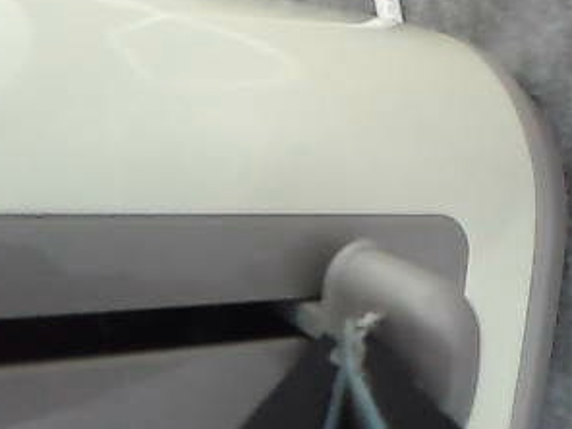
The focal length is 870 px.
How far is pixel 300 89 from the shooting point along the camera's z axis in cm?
14.5

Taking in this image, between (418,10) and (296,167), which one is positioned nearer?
(296,167)

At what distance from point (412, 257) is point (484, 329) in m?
0.025

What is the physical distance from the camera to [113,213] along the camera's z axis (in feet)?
0.404

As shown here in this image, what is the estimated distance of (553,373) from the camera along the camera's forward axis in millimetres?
197

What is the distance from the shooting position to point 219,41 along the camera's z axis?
0.142 meters

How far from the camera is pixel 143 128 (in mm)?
127

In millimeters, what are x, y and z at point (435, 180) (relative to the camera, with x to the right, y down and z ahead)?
(27, -6, 157)

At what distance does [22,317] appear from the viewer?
129 millimetres

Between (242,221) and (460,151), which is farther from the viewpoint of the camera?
(460,151)

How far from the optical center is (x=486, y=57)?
0.612ft

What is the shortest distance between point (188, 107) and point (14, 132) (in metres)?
0.026

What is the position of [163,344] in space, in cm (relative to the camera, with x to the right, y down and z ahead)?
(-1.8, 2.0, 13.5)

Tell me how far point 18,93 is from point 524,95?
0.108m

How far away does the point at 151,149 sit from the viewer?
0.417 ft

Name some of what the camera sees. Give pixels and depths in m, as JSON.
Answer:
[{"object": "grey button", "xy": [395, 292], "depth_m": 0.136}]

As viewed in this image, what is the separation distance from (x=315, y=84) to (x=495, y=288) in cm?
5.5

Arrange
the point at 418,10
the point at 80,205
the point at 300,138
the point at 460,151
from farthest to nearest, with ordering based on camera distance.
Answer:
the point at 418,10 > the point at 460,151 > the point at 300,138 > the point at 80,205
